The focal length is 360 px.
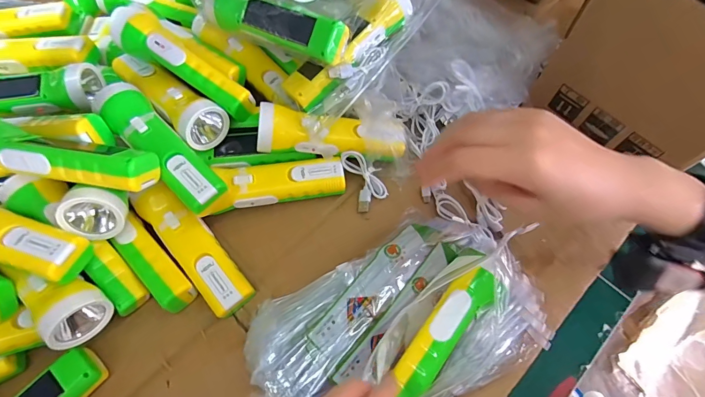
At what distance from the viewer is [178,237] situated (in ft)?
1.227

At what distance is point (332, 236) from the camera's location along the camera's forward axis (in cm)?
40.6

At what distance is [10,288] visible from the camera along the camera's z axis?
1.061 feet

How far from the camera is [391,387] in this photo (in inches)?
9.55

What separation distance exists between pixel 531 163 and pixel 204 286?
12.17 inches

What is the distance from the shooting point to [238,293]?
1.168ft

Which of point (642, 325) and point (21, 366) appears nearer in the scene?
point (21, 366)

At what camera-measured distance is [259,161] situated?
0.427 m

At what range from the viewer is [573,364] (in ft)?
1.193

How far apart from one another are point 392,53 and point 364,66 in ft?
0.121

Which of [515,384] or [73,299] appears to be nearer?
[73,299]

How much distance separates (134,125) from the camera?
0.369 metres

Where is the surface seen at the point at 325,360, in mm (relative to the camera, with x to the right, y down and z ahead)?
(-25, 148, 334)

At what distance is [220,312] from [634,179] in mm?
360

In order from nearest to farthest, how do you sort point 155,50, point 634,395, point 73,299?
1. point 73,299
2. point 155,50
3. point 634,395

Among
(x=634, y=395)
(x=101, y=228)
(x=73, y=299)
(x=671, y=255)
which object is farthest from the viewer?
(x=634, y=395)

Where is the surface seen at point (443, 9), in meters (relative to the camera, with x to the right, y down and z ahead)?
(0.118, -0.244, 0.471)

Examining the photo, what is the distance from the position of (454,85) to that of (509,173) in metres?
0.212

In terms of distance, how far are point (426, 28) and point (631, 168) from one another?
305mm

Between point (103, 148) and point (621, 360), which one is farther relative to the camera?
point (621, 360)

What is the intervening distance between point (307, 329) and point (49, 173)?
0.269 meters

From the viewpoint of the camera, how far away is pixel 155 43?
0.398 meters

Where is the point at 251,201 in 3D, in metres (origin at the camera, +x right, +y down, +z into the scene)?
(-0.112, 0.003, 0.402)
